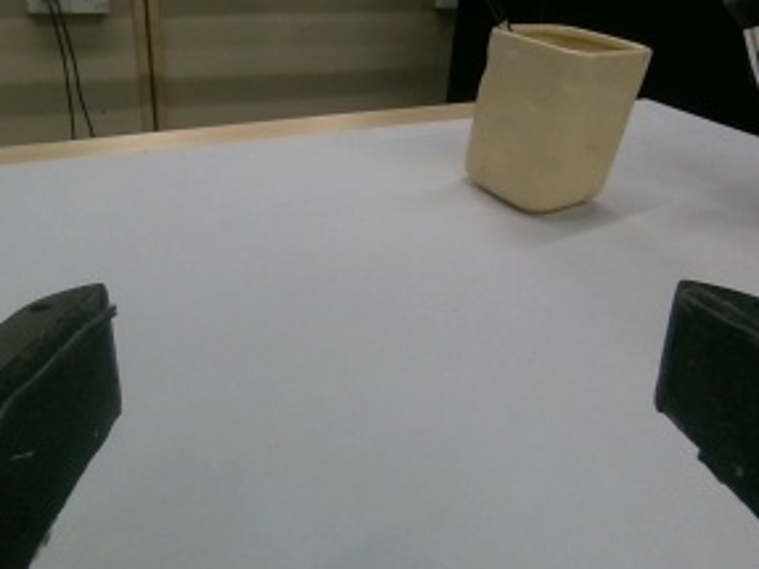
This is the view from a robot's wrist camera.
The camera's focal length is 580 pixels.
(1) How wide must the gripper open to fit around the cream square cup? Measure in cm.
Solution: approx. 9.5 cm
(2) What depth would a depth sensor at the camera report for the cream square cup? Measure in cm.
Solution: approx. 33.8 cm
